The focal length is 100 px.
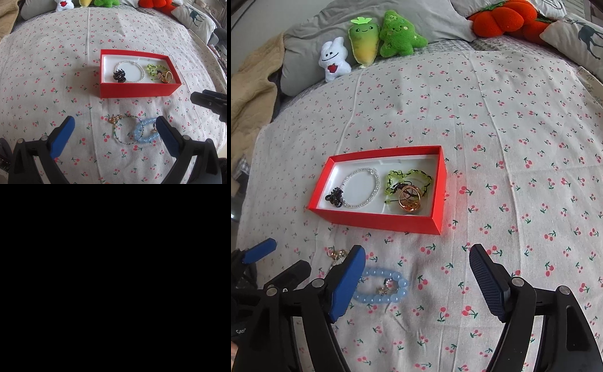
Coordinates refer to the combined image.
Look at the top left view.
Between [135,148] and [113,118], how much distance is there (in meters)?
0.074

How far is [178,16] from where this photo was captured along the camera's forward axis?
48.2cm

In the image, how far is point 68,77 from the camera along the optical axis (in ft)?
0.686

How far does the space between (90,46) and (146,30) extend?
269 millimetres

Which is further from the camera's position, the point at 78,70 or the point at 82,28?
the point at 82,28

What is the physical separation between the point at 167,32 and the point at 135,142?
1.651 feet

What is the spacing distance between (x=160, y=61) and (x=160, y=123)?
18.7 centimetres

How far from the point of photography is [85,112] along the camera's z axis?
184 millimetres

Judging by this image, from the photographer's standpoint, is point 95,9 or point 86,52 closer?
point 86,52

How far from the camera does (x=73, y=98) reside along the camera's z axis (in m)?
0.190

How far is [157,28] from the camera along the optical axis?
1.195ft

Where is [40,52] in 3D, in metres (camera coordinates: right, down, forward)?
(-0.231, -0.121, 0.231)

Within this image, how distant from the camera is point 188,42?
1.254 ft

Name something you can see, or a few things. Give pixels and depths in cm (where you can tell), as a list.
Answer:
- open red cardboard box [134, 89]: 18.5 cm
- pale blue bead bracelet [137, 132]
- cherry-print bedsheet [54, 60]: 22.7 cm
- thin beaded bangle [126, 129]

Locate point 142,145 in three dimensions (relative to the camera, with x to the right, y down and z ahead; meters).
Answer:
(0.057, 0.106, 0.167)

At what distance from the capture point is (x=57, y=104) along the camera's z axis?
17.8 centimetres

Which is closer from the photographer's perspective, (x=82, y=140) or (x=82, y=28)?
(x=82, y=140)

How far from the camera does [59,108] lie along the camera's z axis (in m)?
0.176
